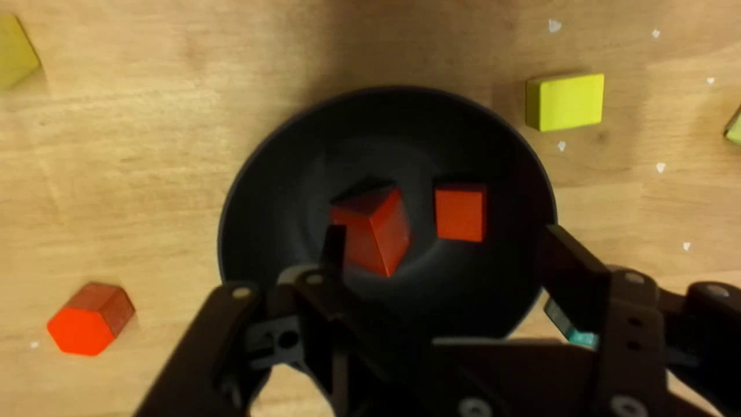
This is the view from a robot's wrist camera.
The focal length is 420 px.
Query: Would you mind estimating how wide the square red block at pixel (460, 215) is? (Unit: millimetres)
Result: 30 millimetres
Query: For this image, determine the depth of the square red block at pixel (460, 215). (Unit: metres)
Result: 0.253 metres
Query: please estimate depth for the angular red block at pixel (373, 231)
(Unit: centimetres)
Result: 23.1 centimetres
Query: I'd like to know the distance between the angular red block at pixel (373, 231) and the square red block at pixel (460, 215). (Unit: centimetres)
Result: 5.7 centimetres
